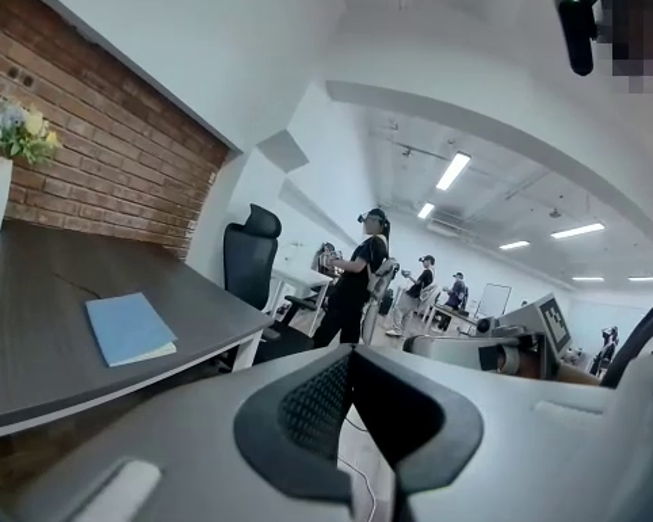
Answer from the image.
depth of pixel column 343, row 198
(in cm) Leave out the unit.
301.3
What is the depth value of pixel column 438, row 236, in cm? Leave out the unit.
451.3
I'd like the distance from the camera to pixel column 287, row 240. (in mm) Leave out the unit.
2296
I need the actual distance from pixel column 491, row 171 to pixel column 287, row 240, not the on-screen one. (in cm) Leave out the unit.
323.2
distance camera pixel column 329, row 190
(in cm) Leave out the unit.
247.1
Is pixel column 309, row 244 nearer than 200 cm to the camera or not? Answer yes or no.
No.
